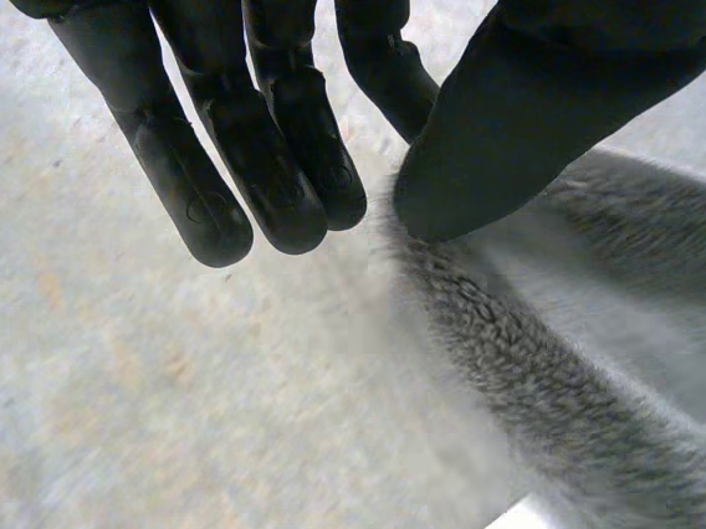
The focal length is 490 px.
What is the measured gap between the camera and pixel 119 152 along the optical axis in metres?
0.70

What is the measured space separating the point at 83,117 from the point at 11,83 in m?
0.11

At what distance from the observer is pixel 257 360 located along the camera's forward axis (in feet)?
2.24

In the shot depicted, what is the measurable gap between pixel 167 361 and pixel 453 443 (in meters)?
0.42

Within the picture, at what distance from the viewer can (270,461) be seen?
658mm

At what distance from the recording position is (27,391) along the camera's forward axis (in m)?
0.61

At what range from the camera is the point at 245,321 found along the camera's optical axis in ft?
2.26

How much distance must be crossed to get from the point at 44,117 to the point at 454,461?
0.77m

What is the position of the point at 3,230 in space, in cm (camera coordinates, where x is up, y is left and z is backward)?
(4.6, 46.9, -64.5)

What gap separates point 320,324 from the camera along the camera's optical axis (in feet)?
2.33

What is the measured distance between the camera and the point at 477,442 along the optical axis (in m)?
0.72

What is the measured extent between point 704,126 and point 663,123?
9.5 cm

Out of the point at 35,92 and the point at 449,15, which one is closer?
the point at 35,92

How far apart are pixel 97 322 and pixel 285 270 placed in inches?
10.29

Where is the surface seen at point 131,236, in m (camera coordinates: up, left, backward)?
(0.039, 0.311, -0.679)

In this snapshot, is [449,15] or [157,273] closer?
[157,273]

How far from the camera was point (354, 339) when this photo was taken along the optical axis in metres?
0.72

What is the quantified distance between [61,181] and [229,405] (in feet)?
1.28

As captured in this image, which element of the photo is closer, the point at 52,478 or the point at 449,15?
the point at 52,478

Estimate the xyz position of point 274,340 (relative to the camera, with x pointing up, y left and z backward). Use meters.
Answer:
(-0.108, 0.112, -0.692)

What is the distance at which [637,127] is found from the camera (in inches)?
35.94
